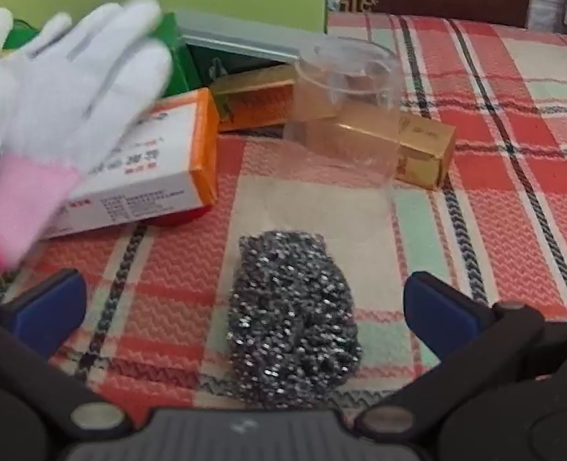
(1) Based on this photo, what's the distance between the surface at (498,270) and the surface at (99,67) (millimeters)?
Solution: 213
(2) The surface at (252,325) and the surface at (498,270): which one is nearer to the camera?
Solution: surface at (252,325)
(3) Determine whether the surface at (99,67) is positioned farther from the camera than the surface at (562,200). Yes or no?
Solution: no
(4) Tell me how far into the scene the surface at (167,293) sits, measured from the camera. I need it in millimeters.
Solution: 201
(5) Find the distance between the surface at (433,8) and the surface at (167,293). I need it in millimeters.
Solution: 409
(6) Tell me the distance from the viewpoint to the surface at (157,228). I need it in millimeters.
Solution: 228
